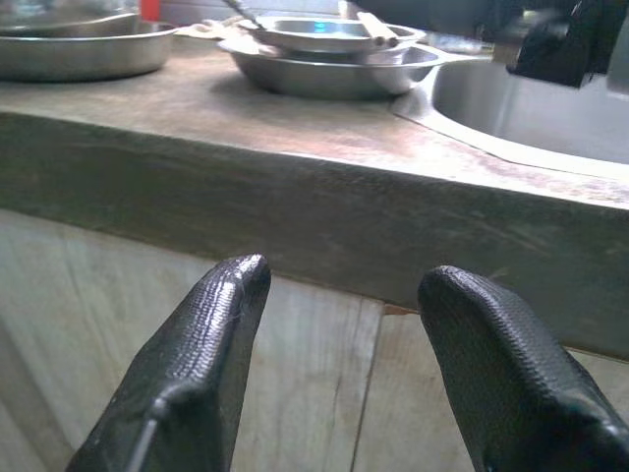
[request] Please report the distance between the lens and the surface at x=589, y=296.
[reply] ~18.7 centimetres.
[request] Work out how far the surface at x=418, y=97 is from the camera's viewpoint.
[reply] ~32.2 centimetres.
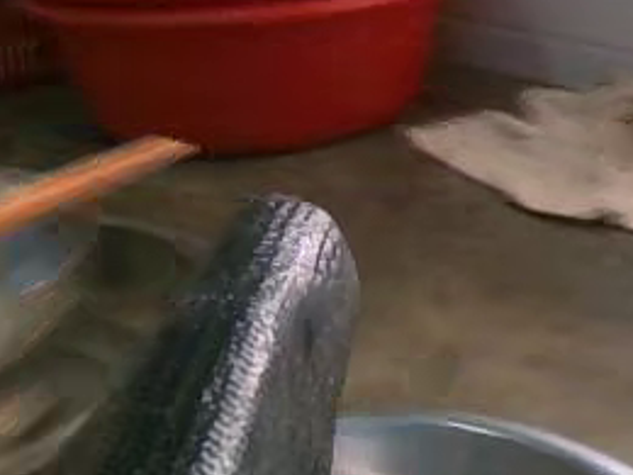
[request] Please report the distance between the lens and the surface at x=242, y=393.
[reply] ~6.9 centimetres.
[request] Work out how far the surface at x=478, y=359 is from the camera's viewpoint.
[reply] ~35.4 centimetres.
